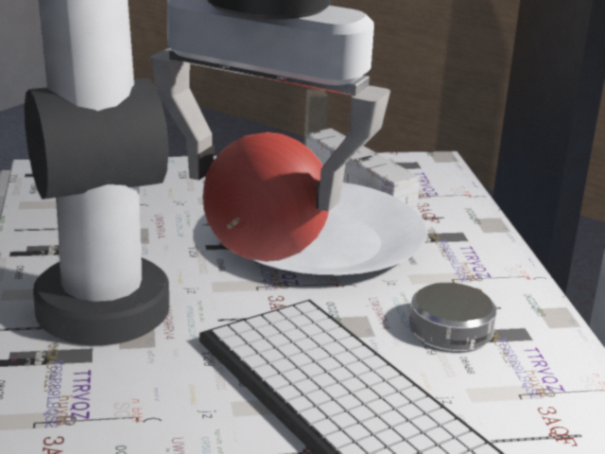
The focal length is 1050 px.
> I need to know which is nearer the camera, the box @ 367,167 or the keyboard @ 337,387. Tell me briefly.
The keyboard is nearer.
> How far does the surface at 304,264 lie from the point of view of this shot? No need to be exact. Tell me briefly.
Close to 116 centimetres.
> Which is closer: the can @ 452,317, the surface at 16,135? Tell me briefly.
Looks like the can @ 452,317.
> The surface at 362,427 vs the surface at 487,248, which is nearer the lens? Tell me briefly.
The surface at 362,427 sits closer.
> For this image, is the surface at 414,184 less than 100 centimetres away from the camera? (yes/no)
No.
